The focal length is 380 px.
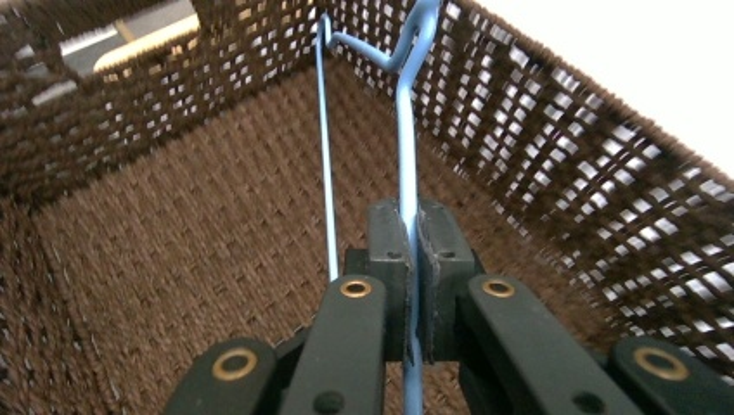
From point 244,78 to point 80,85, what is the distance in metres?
0.11

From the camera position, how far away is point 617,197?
6.76 inches

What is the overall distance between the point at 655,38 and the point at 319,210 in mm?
343

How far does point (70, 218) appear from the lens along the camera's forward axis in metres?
0.26

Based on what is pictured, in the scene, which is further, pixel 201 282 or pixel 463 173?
pixel 463 173

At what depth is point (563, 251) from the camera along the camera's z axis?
0.739ft

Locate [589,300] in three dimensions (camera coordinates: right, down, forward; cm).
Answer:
(13.2, 5.5, 22.2)

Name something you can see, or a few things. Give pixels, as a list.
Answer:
- blue wire (407,137)

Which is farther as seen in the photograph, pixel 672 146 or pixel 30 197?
pixel 30 197

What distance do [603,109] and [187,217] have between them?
24.9cm

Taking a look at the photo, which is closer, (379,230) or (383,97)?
(379,230)

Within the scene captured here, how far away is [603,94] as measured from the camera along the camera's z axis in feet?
0.49

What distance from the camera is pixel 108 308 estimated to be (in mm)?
231

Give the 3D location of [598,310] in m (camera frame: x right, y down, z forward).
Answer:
(0.136, 0.060, 0.220)

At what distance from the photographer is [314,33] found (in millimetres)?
310

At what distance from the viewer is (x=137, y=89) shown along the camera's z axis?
253 millimetres

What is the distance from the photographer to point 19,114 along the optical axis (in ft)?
0.72

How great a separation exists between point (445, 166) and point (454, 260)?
199 millimetres
